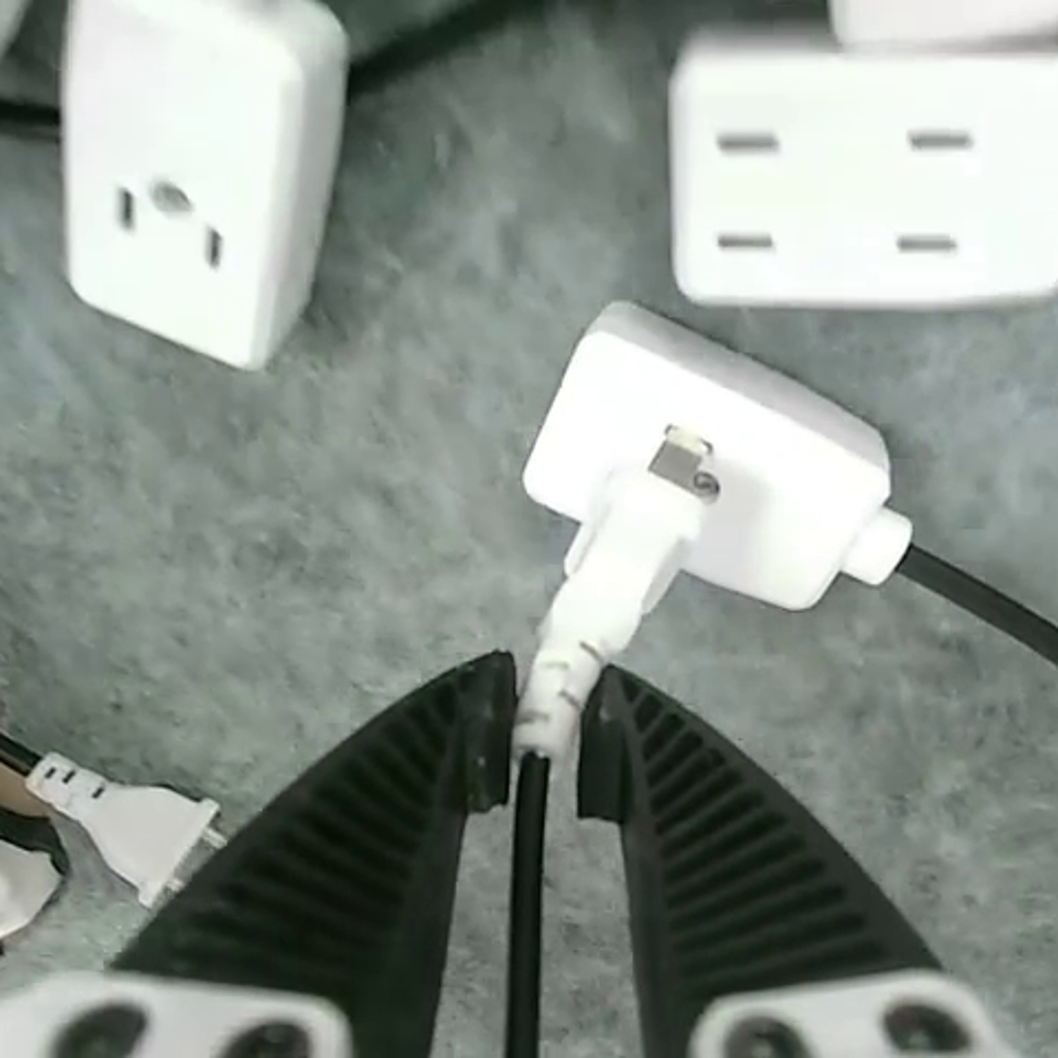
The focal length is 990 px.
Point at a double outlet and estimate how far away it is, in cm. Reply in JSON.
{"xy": [895, 166], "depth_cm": 13.1}
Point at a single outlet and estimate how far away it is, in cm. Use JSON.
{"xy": [199, 175], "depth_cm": 13.5}
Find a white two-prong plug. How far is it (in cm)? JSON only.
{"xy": [609, 585], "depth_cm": 13.3}
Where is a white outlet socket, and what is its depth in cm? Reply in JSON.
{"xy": [719, 472], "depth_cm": 15.3}
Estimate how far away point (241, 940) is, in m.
0.082
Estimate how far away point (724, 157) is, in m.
0.134
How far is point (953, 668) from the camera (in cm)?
18.3
